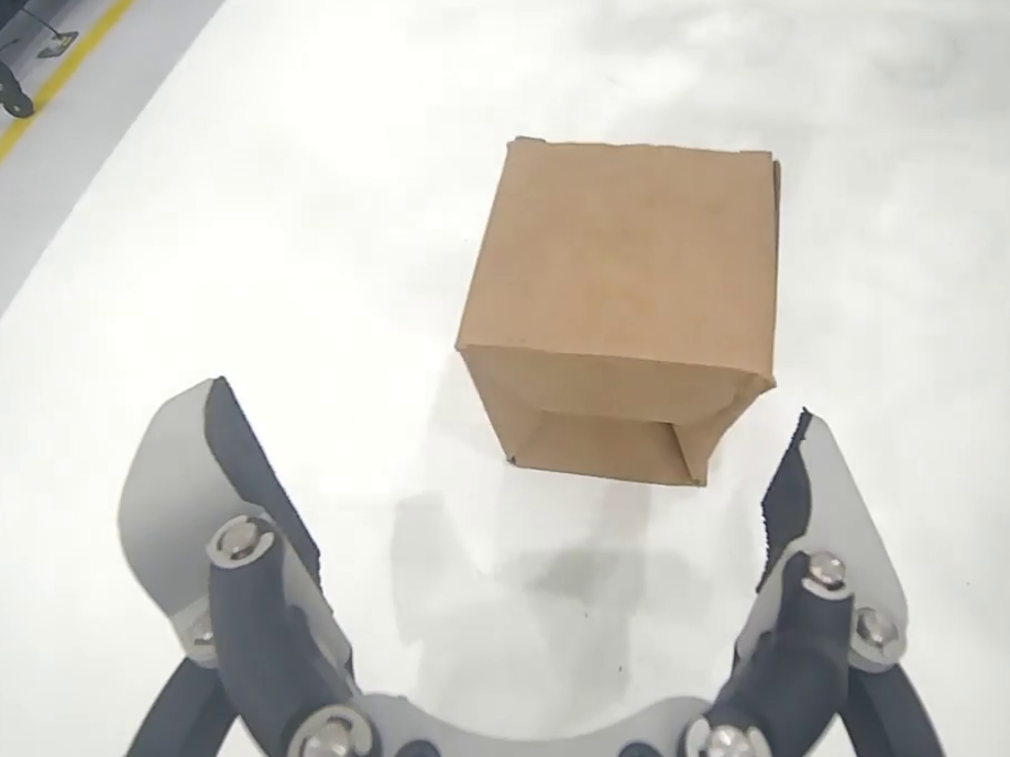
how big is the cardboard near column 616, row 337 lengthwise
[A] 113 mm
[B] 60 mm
A
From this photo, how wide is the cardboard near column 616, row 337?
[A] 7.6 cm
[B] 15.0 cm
A
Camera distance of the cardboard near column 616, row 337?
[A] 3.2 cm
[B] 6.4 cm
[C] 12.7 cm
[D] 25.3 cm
C
